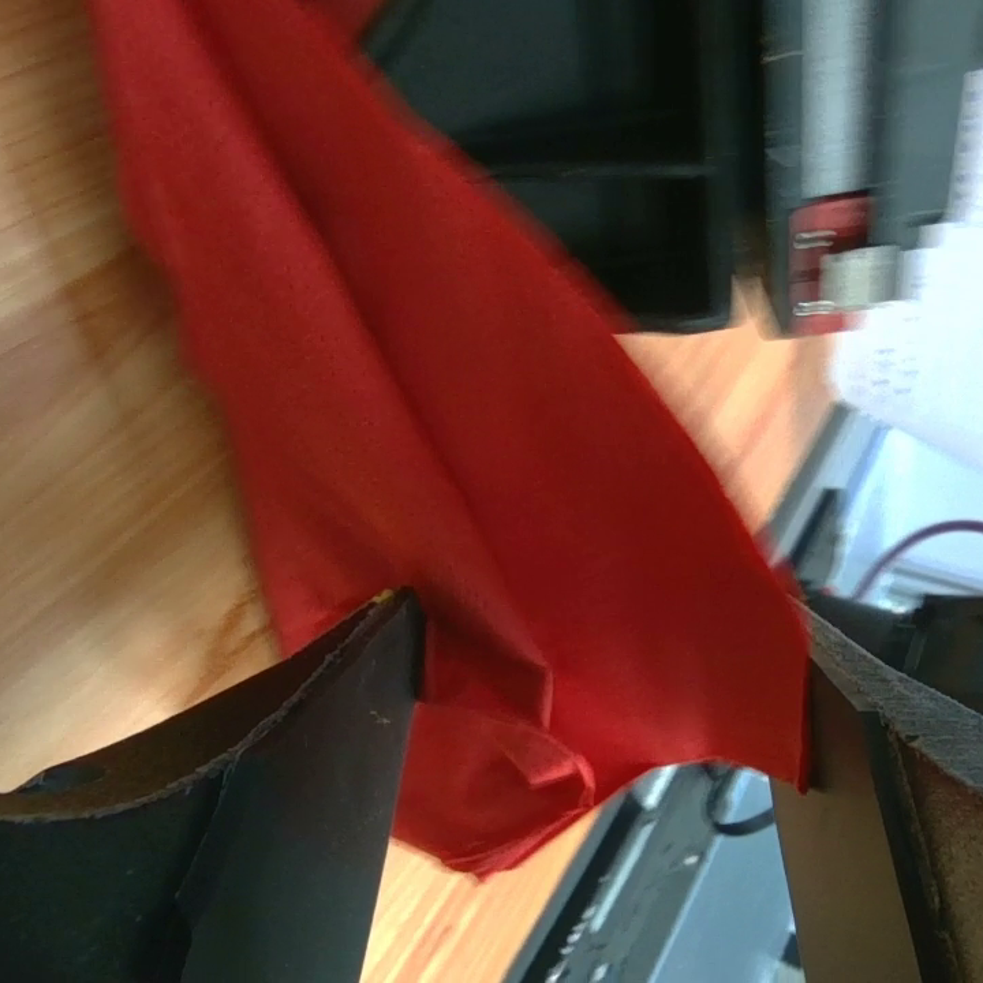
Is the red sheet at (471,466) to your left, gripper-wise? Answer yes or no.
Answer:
Yes
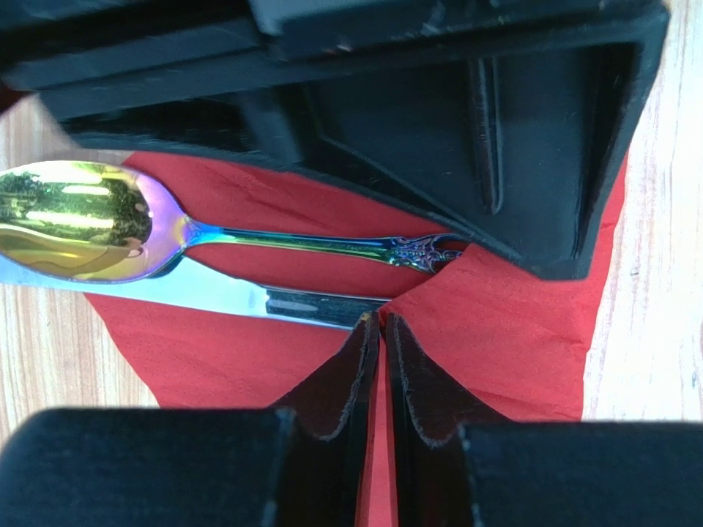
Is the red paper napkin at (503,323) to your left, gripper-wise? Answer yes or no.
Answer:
No
